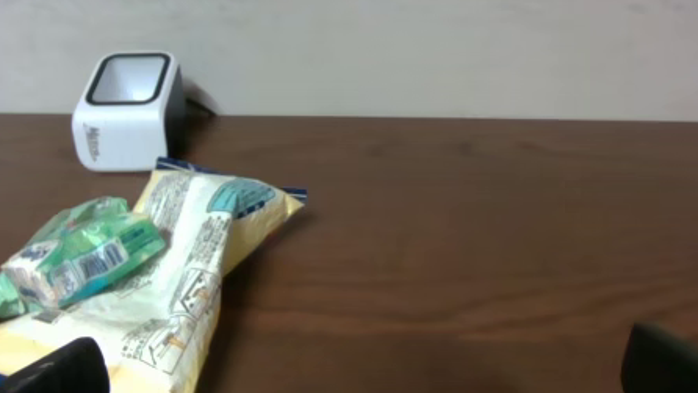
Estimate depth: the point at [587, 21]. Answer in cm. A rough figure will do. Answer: 53 centimetres
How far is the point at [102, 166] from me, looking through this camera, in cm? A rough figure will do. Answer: 49 centimetres
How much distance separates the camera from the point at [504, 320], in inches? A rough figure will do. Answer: 13 inches
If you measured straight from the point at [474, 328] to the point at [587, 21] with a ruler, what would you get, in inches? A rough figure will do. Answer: 15 inches
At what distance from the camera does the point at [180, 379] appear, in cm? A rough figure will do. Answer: 25 centimetres
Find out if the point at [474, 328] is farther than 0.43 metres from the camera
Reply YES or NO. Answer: NO
